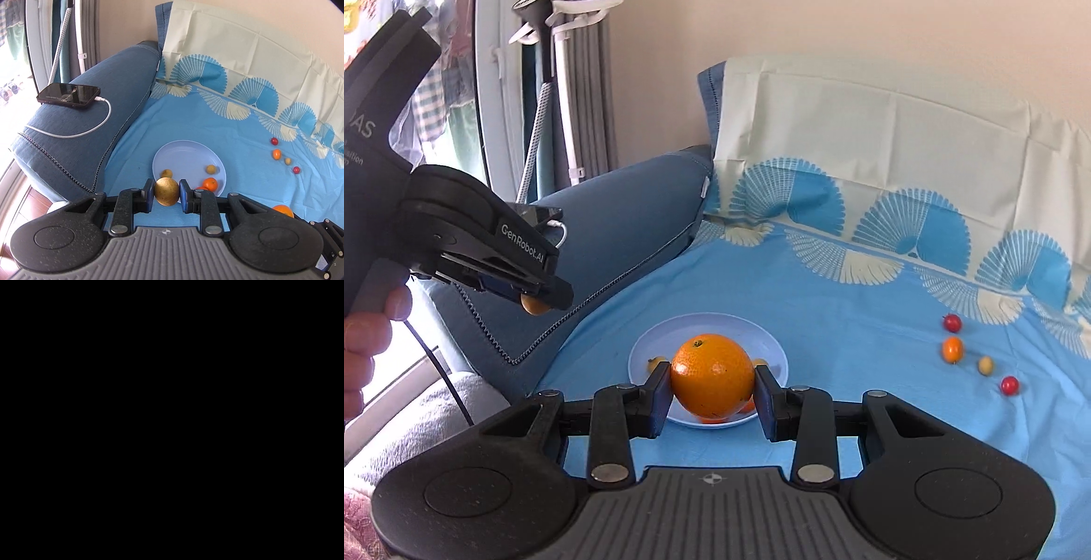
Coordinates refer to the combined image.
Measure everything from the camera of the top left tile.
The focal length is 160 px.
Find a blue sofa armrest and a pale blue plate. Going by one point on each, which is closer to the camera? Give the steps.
Blue sofa armrest: at (90, 120), depth ≈ 29.5 cm
Pale blue plate: at (184, 155), depth ≈ 44.6 cm
Depths: 29.5 < 44.6
Answer: blue sofa armrest
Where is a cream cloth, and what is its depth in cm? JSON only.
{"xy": [236, 43], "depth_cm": 53.5}
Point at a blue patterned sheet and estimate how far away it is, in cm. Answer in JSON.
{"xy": [193, 120], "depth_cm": 56.2}
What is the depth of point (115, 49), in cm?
84.1
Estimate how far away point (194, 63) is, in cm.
61.7
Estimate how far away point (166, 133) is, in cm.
50.3
